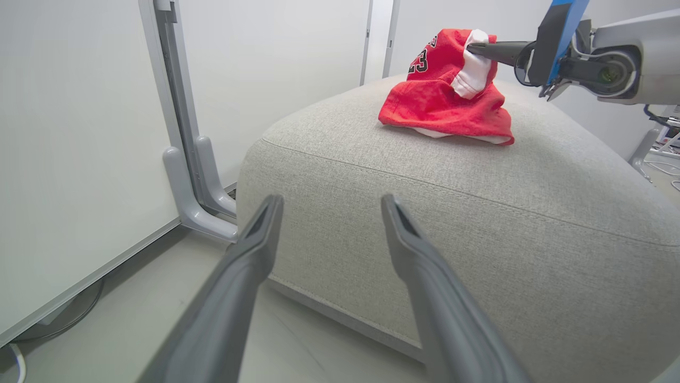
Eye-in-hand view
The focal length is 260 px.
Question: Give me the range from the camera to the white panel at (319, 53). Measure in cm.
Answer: Around 96.1 cm.

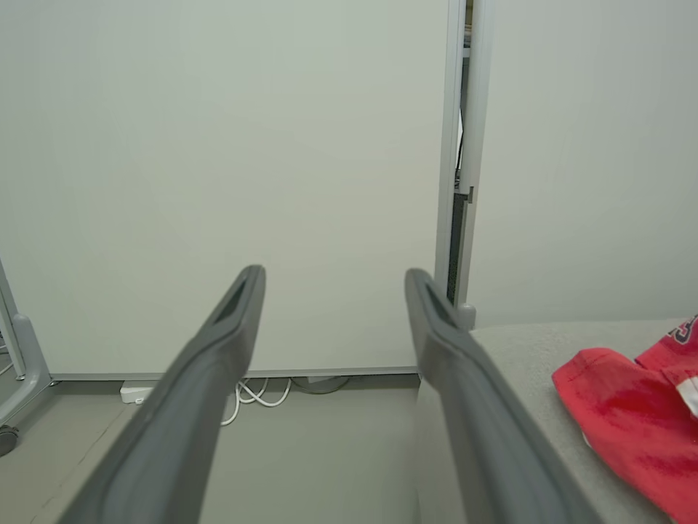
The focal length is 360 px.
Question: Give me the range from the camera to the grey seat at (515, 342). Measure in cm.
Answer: Around 46.1 cm.

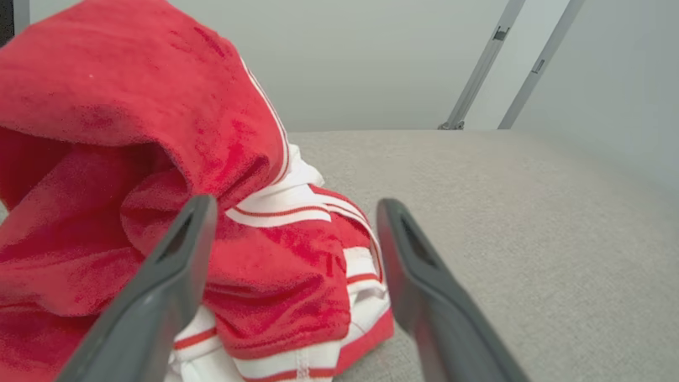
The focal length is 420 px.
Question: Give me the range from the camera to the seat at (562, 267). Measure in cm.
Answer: Around 40.4 cm.

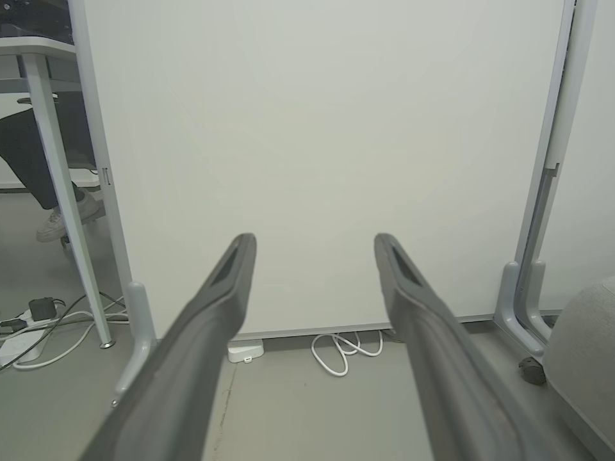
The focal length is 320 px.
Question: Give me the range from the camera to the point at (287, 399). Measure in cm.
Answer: Around 72.9 cm.

